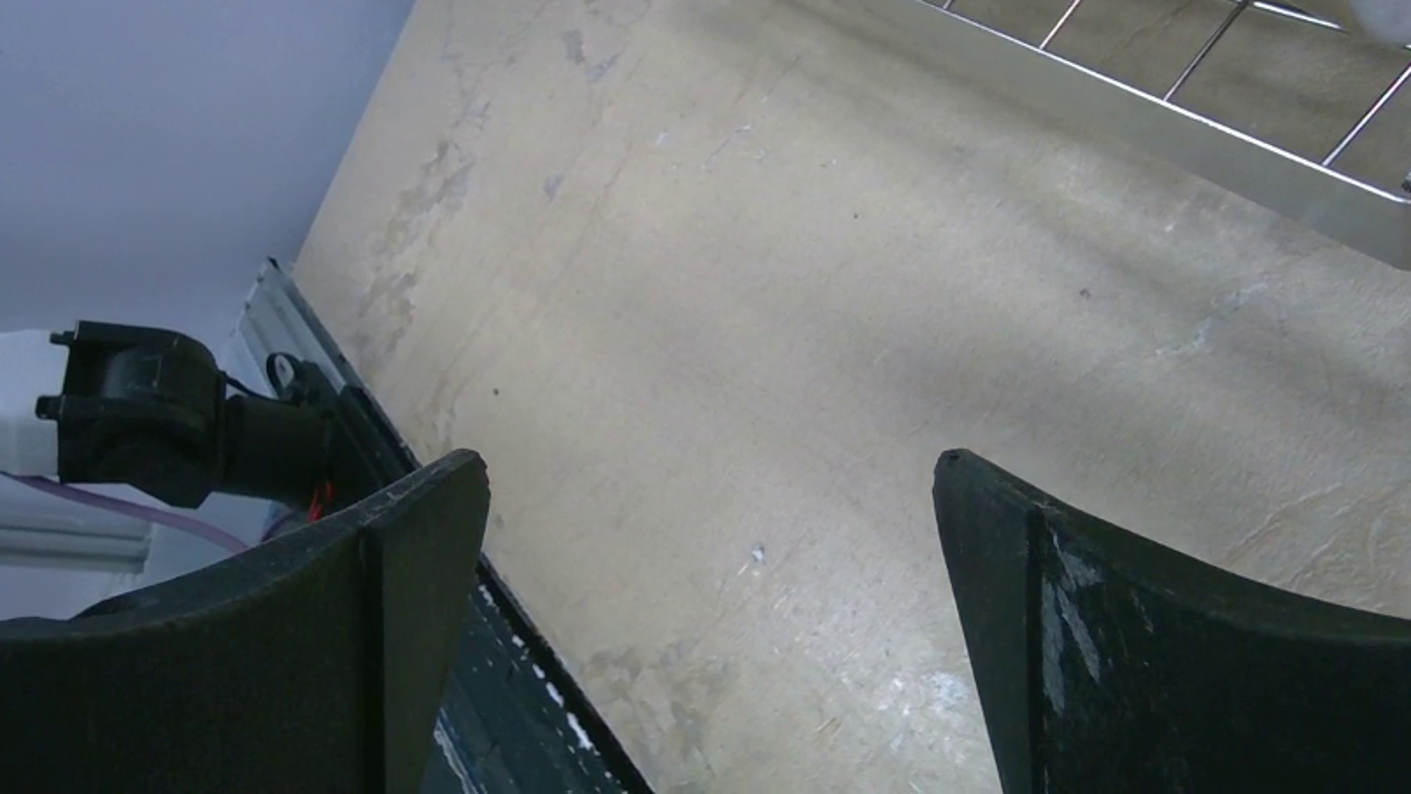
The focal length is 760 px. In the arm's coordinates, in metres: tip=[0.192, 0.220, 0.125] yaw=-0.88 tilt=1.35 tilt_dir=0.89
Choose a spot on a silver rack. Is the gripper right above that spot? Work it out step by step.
Silver rack: at (1389, 219)
Going straight down, the gripper lands at: (961, 541)
Gap right in the picture ≈ 0.111 m
Gap up in the picture ≈ 0.033 m
Picture right, in the arm's axes = (cos(yaw), sin(yaw)) = (cos(-0.88), sin(-0.88)) = (0.637, -0.771)
Picture up, in the arm's axes = (-sin(yaw), cos(yaw)) = (0.771, 0.637)
Move = gap right · picture right + gap up · picture up = 0.111 · (0.637, -0.771) + 0.033 · (0.771, 0.637) = (0.096, -0.065) m
Goal = tip + move = (0.192, 0.220) + (0.096, -0.065) = (0.288, 0.155) m
Length of the move = √(0.096² + (-0.065)²) = 0.116 m
Lined up (within 0.02 m)? 0.116 ≥ 0.02, so no
